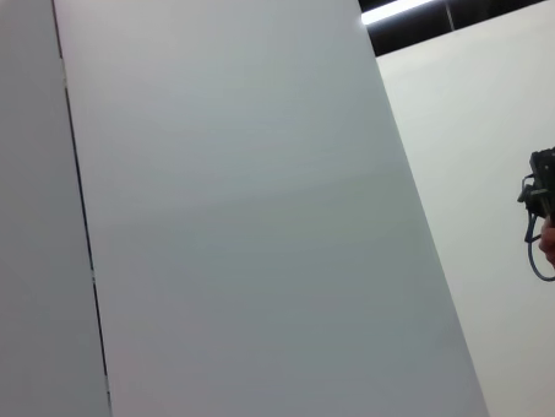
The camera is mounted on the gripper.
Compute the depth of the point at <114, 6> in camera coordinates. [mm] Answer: Around 1039 mm.
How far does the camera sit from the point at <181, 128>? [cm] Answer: Depth: 97.3 cm.
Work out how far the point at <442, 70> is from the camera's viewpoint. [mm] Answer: Approximately 3267 mm.
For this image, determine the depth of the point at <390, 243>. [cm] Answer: About 88.3 cm.
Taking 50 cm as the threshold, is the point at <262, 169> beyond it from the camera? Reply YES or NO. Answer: YES
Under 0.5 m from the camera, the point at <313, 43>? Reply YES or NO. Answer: NO
